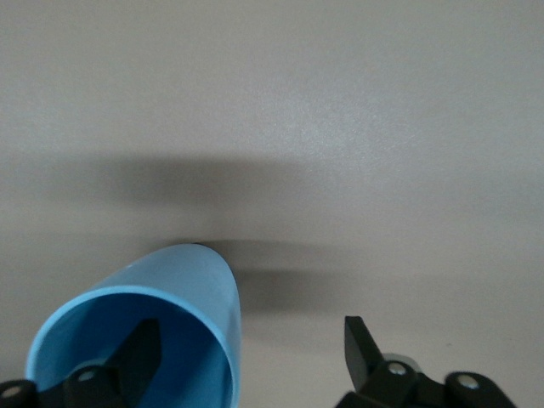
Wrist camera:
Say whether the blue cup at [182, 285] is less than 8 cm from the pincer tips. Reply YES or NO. YES.
